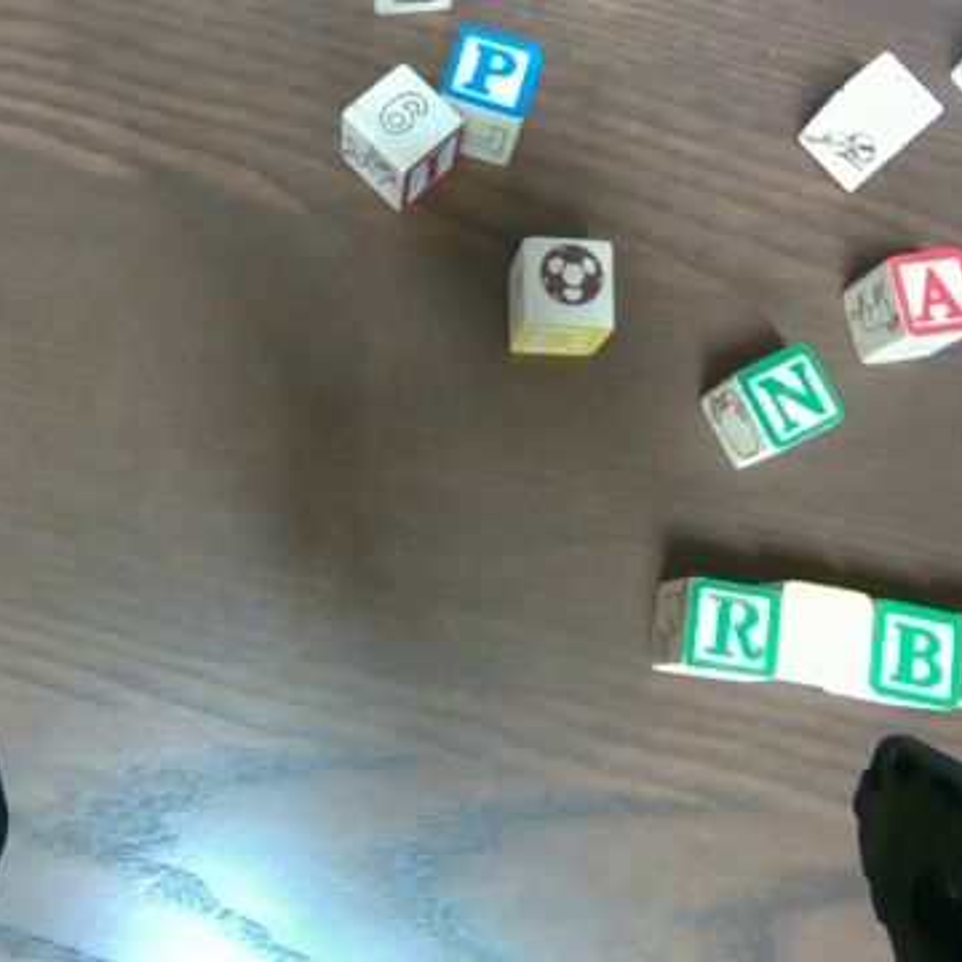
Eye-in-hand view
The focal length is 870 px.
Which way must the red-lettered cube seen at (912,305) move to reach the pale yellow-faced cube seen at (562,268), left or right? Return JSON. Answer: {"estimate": "left"}
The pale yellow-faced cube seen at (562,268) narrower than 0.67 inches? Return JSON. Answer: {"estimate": false}
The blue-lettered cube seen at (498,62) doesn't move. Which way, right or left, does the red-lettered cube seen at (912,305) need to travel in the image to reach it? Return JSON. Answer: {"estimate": "left"}
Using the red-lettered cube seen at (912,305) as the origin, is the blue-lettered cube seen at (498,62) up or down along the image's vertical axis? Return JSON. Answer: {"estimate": "up"}
